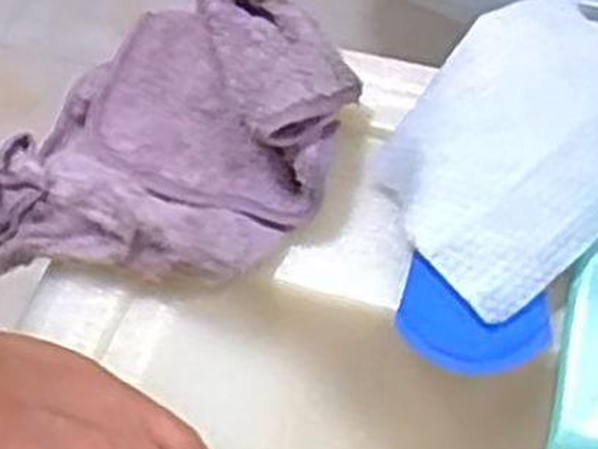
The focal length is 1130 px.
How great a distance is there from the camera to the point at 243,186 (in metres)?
0.472

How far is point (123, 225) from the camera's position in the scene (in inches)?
17.49

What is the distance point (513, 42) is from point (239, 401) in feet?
0.608

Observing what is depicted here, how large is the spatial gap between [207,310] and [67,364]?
0.063m

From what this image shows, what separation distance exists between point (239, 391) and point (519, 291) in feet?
0.413

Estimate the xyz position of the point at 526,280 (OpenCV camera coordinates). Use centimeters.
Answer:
(8.7, 2.1, 42.7)

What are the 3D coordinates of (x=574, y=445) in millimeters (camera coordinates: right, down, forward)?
(105, 85, 423)

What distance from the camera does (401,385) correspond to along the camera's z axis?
47.6cm

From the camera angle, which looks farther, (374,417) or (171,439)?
(374,417)

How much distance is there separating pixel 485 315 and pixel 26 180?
0.192 meters

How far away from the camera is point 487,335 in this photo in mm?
432

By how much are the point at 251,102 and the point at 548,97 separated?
11.7 centimetres

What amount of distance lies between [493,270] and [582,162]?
0.178 ft

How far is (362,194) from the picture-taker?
1.573ft

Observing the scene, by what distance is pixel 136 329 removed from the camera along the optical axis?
0.466m

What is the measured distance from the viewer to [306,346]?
1.565 feet

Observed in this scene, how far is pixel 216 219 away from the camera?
0.458 metres

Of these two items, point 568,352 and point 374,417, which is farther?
point 374,417

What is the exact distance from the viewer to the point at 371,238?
47.6cm

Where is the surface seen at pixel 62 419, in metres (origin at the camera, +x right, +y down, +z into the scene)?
(-0.083, 0.070, 0.414)
